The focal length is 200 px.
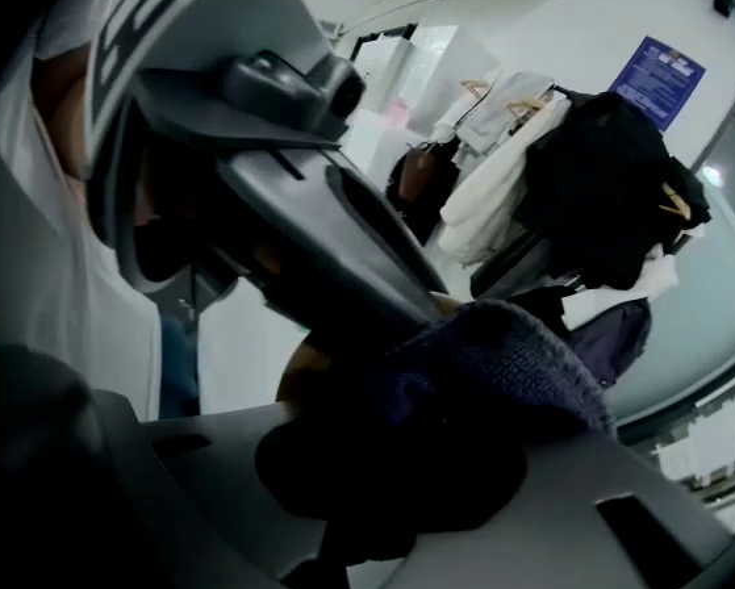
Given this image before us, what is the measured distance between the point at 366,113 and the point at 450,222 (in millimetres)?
1115

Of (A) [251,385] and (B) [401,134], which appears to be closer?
(A) [251,385]

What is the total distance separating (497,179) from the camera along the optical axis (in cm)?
48.6

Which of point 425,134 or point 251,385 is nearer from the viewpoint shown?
point 251,385

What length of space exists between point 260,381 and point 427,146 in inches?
46.25

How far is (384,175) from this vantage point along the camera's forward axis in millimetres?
1067

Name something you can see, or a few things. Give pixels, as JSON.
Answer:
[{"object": "cloth", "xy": [517, 360]}]

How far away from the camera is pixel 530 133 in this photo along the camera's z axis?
0.368 m

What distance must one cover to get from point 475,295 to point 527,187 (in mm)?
412

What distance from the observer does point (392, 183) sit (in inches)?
42.26

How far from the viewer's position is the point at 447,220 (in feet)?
2.179

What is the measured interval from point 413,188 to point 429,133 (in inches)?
15.80

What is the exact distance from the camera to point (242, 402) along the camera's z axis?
320mm

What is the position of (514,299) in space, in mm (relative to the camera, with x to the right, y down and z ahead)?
(494, 19, 566)

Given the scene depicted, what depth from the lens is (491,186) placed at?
0.508m

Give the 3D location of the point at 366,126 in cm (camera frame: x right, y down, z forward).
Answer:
(-3.9, -109.5, 107.4)

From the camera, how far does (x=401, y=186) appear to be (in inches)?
40.07
